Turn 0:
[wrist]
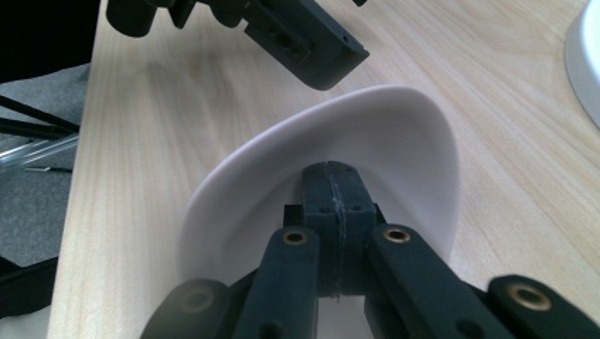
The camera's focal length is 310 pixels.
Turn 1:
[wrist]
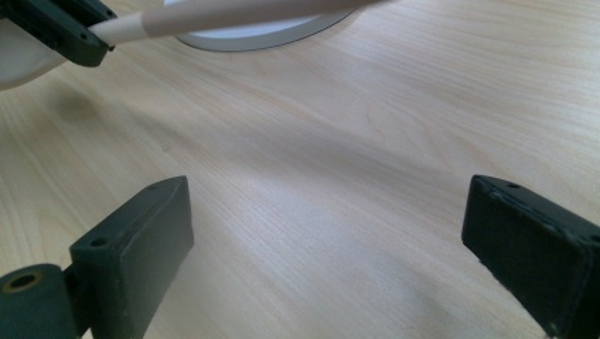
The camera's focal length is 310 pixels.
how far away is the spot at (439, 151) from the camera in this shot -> 165mm.
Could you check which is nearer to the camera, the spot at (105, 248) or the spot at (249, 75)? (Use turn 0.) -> The spot at (105, 248).
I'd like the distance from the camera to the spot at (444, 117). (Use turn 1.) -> 177mm.
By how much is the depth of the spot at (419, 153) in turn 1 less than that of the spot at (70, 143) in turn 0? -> 933mm.
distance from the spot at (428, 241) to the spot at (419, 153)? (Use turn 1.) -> 51mm.
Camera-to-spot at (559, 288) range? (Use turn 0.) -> 99mm.
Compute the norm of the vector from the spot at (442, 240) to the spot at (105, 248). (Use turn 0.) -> 135mm.
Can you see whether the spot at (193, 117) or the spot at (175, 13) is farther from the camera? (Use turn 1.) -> The spot at (193, 117).
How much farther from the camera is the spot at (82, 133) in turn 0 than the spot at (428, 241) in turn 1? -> 37mm.
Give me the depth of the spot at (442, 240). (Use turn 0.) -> 103mm.
